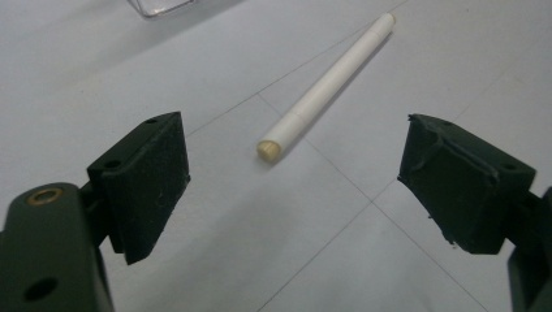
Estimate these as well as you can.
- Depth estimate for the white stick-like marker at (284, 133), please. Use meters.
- It's 0.150 meters away.
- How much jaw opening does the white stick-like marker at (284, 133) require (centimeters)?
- roughly 1.3 centimeters
